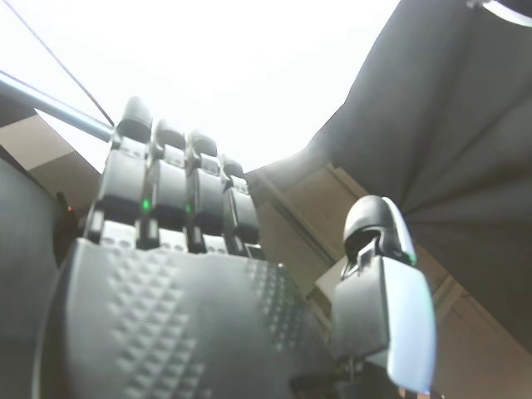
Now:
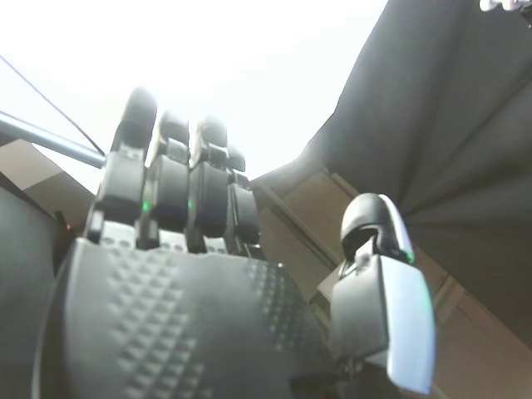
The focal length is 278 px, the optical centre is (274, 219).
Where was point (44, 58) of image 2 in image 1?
[62, 23]
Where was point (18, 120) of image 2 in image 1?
[31, 87]
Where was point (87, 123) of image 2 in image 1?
[101, 96]
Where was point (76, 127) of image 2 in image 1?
[90, 99]
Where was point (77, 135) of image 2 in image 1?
[90, 107]
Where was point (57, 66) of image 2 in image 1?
[75, 32]
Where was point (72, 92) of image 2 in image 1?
[88, 62]
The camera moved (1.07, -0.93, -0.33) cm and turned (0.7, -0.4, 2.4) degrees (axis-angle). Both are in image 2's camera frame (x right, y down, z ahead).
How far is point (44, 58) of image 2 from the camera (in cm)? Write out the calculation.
Match in image 1: (62, 23)
Lens distortion: too large to triangulate
Estimated depth: about 14.6 cm
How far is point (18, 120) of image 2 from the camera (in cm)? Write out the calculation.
Match in image 1: (31, 87)
Lens distortion: too large to triangulate
Estimated depth: about 16.2 cm
